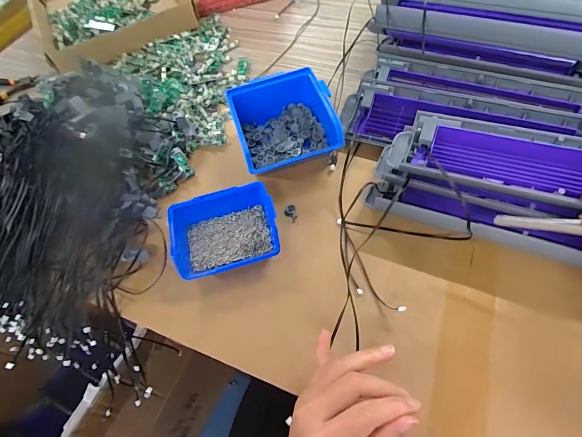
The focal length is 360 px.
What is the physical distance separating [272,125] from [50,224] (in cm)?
29.7

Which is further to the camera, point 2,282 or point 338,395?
point 2,282

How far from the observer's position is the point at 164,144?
456mm

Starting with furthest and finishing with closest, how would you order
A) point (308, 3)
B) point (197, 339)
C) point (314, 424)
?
point (308, 3) → point (197, 339) → point (314, 424)

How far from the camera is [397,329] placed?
1.112ft

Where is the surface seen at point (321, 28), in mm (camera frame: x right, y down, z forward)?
(54, -338, 633)

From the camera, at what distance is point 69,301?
386 mm

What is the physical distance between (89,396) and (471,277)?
22.18 inches

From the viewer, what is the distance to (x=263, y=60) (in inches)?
23.63

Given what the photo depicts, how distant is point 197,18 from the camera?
670 millimetres

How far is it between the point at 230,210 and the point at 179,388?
19.72 inches

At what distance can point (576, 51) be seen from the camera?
42.3 centimetres

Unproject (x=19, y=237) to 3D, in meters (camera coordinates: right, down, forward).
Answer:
(-0.314, 0.022, 0.412)

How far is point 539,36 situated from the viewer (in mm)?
442

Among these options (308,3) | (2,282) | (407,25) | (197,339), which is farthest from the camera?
(308,3)

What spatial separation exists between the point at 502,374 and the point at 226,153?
0.39m

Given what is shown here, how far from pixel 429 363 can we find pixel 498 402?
6.0cm

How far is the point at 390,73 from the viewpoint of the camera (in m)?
0.48

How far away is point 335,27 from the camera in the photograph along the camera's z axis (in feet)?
2.06

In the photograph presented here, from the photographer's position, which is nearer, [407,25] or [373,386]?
[373,386]

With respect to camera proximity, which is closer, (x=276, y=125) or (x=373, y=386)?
(x=373, y=386)

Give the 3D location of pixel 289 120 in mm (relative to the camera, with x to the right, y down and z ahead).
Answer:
(-2, -132, 483)

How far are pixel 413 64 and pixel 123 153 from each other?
39.4 cm
